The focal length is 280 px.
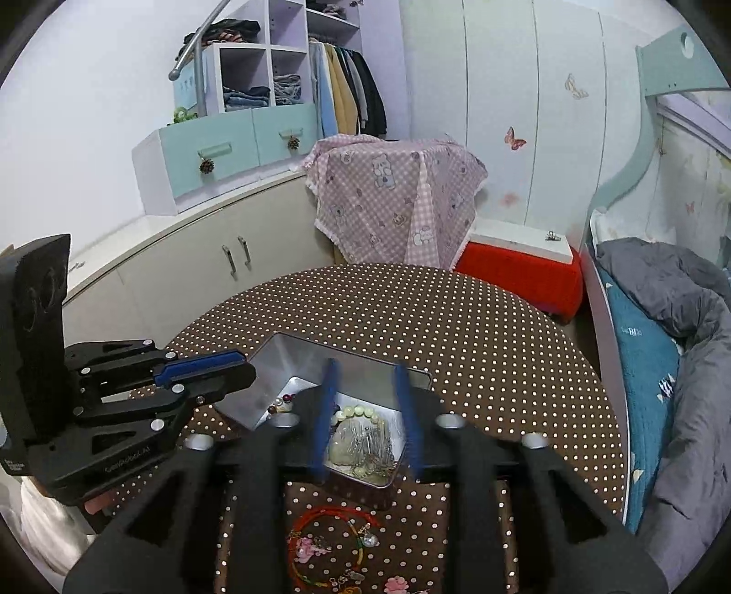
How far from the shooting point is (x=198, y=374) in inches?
5.17

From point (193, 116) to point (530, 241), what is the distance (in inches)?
61.97

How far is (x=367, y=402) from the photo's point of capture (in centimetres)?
25.0

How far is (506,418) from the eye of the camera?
220mm

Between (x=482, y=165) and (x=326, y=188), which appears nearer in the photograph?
(x=326, y=188)

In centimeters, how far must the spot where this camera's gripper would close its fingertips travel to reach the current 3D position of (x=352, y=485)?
7.5

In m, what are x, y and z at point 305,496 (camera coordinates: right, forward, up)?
(-0.046, 0.179, -0.156)

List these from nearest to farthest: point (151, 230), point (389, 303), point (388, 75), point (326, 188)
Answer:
point (389, 303) < point (151, 230) < point (326, 188) < point (388, 75)

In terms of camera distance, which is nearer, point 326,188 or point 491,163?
point 326,188

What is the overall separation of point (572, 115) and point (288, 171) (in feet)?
4.724

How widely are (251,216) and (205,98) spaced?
1.578ft

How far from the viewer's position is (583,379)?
23.5 cm

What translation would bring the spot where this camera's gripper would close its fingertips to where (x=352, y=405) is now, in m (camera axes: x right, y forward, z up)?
(-0.011, 0.119, -0.062)

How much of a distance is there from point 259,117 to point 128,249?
65.7 cm

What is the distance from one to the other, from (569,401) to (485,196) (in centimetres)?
147.9

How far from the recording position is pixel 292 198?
1.003 m

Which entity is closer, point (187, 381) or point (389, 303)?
point (187, 381)

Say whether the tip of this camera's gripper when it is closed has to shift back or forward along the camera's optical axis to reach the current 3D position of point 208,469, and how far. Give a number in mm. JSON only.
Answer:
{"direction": "back", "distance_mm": 74}

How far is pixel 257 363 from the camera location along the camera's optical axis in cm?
22.7

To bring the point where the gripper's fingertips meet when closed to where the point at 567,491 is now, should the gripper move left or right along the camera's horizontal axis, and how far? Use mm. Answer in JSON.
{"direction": "right", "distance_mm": 48}

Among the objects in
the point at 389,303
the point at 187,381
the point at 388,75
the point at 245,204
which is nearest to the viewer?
the point at 187,381

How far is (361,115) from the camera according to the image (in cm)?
119.9

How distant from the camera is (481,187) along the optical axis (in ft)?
4.252

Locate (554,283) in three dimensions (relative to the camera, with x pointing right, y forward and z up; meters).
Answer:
(0.926, 1.151, 0.068)

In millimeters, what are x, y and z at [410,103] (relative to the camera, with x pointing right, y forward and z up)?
(264, 1322, 1110)

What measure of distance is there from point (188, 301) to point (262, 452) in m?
0.835

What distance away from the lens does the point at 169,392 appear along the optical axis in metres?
0.111
